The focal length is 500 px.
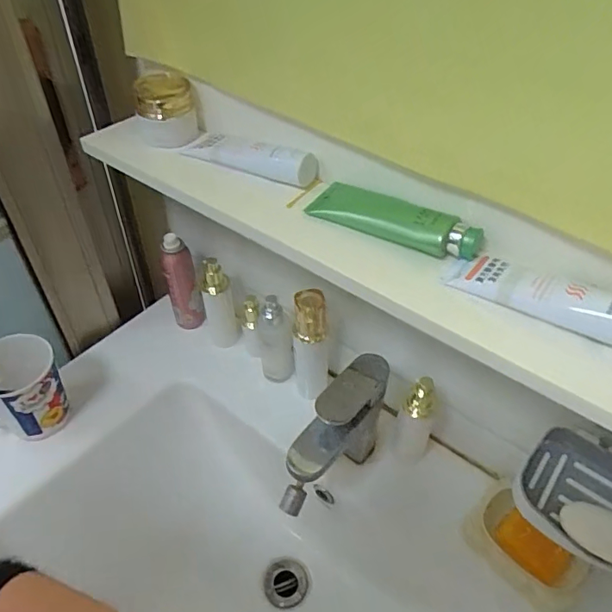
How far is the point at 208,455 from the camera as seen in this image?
0.71m

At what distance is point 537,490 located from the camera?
0.48 metres

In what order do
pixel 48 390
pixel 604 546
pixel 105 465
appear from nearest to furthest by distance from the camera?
pixel 604 546, pixel 48 390, pixel 105 465

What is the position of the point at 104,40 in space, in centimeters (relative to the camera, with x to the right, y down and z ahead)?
(-22.5, -29.7, 56.0)

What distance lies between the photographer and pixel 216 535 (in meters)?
0.72

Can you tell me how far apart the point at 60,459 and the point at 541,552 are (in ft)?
1.94

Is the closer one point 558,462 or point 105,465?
point 558,462

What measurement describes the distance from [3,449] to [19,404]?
4.79 inches

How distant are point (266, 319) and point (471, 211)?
0.30 m

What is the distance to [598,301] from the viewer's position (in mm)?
349

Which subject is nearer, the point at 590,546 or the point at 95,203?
the point at 590,546

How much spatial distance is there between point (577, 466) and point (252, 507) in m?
0.44

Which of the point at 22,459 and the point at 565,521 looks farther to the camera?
the point at 22,459

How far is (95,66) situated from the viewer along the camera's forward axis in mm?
618

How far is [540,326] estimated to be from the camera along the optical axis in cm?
38.0

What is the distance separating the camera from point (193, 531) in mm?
711

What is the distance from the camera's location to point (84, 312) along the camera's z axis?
0.74 meters

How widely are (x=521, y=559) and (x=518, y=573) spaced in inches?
0.58

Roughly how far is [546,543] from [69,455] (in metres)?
0.59

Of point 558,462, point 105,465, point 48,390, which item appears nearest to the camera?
point 558,462

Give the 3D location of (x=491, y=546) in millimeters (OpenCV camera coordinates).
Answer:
(208, 270, 561)

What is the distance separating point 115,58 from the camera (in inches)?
22.35

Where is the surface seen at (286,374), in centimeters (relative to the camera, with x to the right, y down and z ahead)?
(-2.8, 9.7, 71.0)
